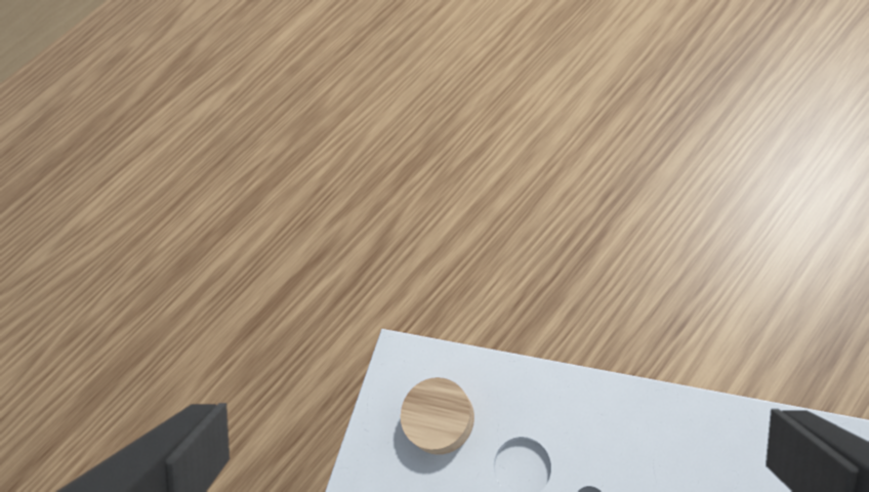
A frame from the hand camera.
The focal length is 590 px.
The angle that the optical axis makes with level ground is 55°.
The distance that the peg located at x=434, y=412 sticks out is 0.8cm.
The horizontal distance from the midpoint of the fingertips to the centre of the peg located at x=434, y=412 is 4.3cm.
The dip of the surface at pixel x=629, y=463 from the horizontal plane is 0°.
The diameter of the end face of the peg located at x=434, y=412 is 2.5cm.
